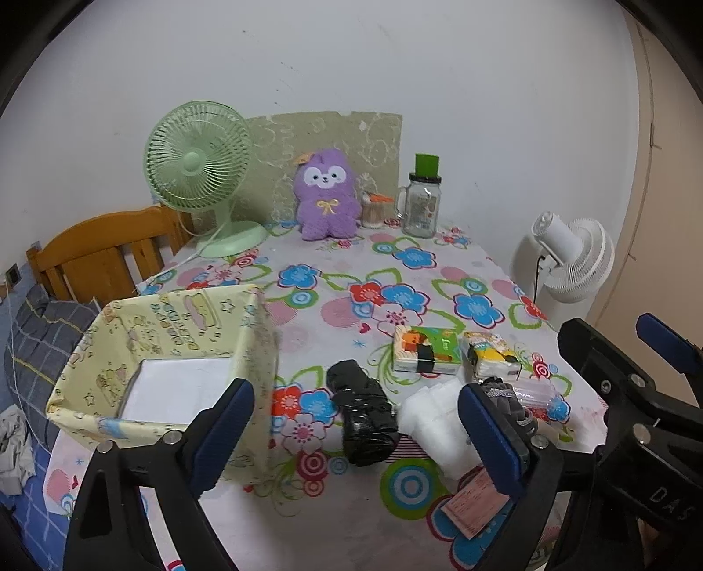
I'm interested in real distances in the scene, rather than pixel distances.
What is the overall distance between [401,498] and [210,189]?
1.710ft

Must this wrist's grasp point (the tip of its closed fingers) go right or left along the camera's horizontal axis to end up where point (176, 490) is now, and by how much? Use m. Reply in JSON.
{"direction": "left", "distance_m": 0.044}

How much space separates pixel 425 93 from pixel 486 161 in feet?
0.84

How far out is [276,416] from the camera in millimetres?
237

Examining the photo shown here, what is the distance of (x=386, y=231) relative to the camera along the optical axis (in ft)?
2.00

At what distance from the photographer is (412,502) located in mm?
171

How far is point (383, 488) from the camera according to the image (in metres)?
0.18

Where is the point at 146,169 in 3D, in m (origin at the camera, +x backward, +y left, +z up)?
(-0.339, 0.382, 0.254)

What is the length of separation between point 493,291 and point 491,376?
22.6 cm

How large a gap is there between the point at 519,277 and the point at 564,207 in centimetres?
32.9

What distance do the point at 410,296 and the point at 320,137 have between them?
454 mm

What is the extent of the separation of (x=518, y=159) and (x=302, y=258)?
687 mm

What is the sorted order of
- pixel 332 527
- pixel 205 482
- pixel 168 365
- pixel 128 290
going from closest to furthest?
pixel 205 482
pixel 332 527
pixel 168 365
pixel 128 290

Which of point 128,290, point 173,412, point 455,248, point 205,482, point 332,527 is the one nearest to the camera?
point 205,482

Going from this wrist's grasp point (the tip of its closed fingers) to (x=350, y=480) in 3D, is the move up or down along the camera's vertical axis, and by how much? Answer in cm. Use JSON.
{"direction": "down", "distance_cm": 10.7}

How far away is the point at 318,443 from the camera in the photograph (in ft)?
0.71

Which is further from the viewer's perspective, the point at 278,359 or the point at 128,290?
the point at 128,290

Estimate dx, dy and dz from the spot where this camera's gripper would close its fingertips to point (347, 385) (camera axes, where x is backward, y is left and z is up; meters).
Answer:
(-0.100, 0.006, -0.034)

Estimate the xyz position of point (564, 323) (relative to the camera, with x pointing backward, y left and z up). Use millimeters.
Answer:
(-90, -90, -7)

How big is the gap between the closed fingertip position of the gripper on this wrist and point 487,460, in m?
0.07

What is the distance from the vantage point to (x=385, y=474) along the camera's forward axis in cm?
19.4

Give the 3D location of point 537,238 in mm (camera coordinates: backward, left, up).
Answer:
(-628, -525, 198)

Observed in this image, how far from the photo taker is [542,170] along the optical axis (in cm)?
62.0

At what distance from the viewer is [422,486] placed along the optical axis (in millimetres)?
183

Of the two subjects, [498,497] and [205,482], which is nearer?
[205,482]

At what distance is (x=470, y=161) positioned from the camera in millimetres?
614
